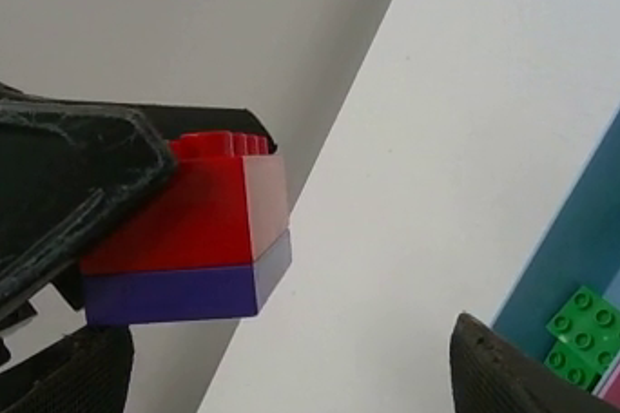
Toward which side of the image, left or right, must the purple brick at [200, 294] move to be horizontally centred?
Right
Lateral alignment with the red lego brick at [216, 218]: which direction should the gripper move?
Left
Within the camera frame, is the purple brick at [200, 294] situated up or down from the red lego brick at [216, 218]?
Down
